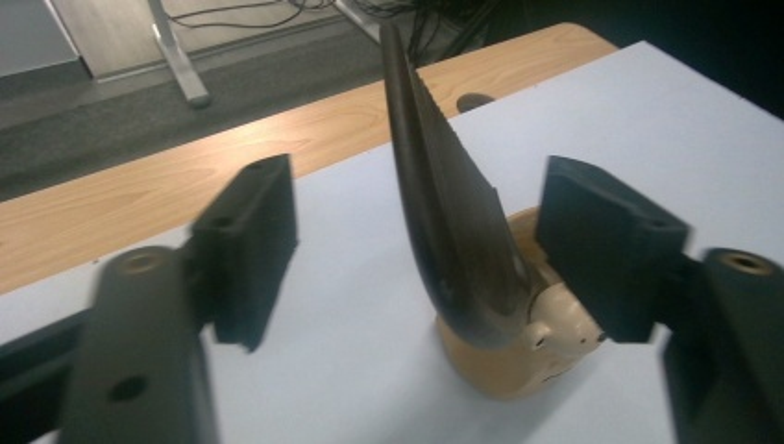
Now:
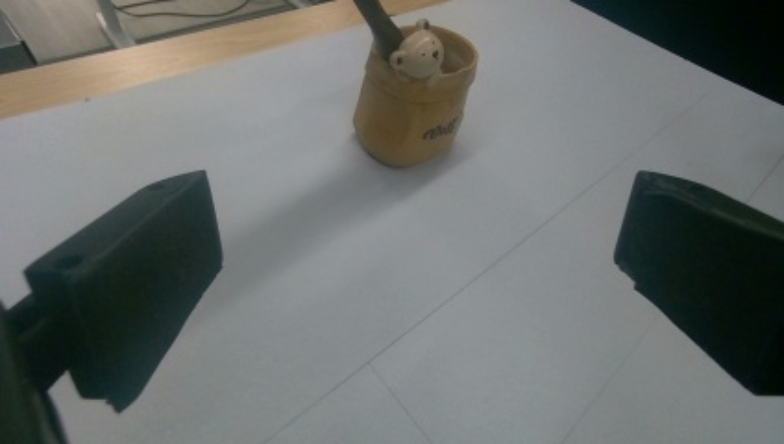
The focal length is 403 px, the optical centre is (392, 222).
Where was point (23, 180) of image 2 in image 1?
out of view
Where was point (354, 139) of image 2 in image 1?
[434, 336]
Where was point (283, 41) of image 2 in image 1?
[343, 140]
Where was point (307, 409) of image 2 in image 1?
out of view
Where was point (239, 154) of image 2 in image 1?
[282, 365]
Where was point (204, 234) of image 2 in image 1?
on the gripper
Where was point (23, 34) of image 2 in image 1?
[81, 47]
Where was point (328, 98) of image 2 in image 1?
[400, 256]
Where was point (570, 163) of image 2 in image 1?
hidden
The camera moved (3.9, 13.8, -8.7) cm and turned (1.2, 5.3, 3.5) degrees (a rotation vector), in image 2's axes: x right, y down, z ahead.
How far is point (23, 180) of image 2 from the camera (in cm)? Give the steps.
Same point in image 1: out of view, so can't triangulate
Estimated depth ≈ 25.9 cm
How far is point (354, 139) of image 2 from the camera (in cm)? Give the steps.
Same point in image 1: (434, 336)
Lens distortion: small
Without the rotation = (434, 336) rotated by (-1.2, -5.3, -3.5) degrees = (404, 343)
Shift in y = 343 − 139 = 204 px
Pixels from centre = 343 − 222 = 121 px
Depth = (focal length × move down − pixels from centre × move ahead) / shift = (403 × 13.8 − 121 × (-8.7)) / 204 = (5561.4 − (-1052.7)) / 204 = 6614.1 / 204 = 32.4 cm
